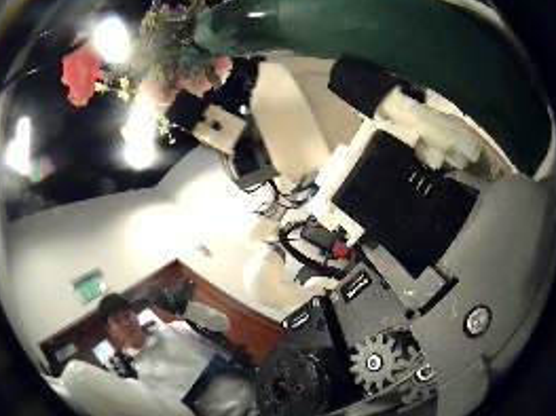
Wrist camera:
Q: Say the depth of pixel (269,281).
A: It's about 0.4 m away.
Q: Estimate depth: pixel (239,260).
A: Depth: 1.8 m.
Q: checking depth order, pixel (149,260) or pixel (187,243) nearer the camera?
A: The closer one is pixel (149,260).
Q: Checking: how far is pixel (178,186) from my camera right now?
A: Looks like 2.3 m.
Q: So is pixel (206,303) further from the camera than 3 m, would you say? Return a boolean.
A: False
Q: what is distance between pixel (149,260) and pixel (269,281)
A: Best guess: 1.7 m.
